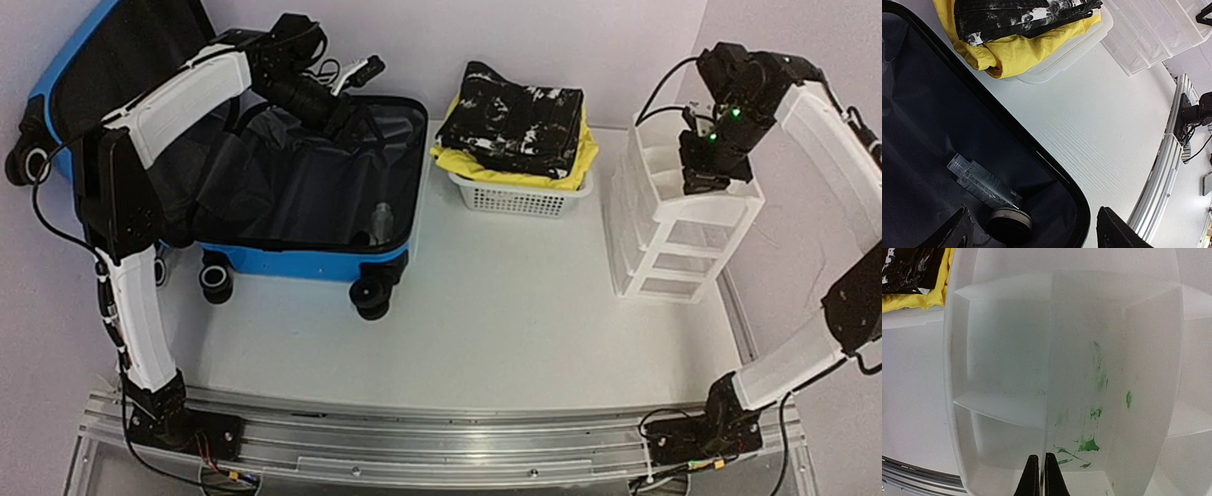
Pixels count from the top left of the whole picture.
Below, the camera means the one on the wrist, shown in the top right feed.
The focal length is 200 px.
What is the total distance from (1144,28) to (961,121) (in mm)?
419

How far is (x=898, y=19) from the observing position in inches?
6.64

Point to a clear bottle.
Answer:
(984, 182)

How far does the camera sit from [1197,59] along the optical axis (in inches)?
21.78

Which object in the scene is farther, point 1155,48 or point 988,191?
point 1155,48

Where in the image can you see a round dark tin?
[1008, 223]

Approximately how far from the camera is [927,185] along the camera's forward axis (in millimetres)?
228

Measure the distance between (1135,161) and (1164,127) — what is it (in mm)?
185

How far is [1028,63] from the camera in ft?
0.743

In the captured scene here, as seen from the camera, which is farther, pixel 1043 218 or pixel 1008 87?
pixel 1008 87

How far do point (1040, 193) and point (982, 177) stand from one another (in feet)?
0.268

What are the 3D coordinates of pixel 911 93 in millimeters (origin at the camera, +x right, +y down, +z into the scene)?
(-198, -44, 237)

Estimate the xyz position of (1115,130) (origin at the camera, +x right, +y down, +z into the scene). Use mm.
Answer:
(154, 15, 423)

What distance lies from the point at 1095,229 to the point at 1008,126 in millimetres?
300

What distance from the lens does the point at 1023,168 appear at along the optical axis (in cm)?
24.2

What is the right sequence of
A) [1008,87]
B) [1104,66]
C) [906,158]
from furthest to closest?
[1104,66] > [1008,87] > [906,158]

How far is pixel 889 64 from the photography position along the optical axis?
220 mm

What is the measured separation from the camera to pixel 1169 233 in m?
0.459

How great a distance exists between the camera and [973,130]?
23.7cm

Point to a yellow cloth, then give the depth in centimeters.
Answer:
(1029, 45), 24.4 centimeters
